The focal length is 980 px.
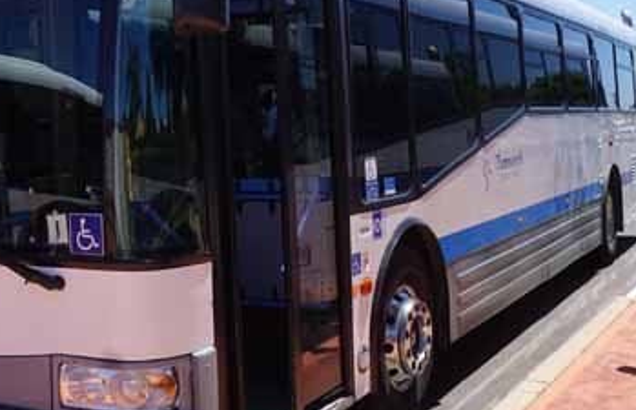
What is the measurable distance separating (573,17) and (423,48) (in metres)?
4.84

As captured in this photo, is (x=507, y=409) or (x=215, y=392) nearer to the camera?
(x=215, y=392)

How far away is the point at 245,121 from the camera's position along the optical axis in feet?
18.4

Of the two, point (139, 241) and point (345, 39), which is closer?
point (139, 241)

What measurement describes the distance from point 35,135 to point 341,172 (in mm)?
1776

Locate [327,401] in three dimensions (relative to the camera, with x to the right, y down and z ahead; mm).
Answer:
(45, 1000, 5050)

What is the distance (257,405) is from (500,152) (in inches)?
142

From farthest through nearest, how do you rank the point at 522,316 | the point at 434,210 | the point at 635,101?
1. the point at 635,101
2. the point at 522,316
3. the point at 434,210

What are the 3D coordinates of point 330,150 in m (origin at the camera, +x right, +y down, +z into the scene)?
(0.07, -0.29, 5.14)

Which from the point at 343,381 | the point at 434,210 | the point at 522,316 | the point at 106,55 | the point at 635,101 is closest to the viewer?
the point at 106,55

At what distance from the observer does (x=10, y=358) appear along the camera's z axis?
13.2ft

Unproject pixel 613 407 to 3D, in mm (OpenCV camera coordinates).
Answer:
(1811, 1238, 6146)

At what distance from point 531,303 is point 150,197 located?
683 centimetres

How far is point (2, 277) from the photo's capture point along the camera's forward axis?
3994mm

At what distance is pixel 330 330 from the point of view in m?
5.10

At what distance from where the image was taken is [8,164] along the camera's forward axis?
394 centimetres

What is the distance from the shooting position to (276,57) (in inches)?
184

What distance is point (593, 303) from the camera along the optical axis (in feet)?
32.1

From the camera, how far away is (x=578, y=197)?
10.4m

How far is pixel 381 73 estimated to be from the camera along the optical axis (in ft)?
18.7

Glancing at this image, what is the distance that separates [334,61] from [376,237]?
3.35 feet

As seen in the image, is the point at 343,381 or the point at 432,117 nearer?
the point at 343,381

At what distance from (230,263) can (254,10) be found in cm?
180
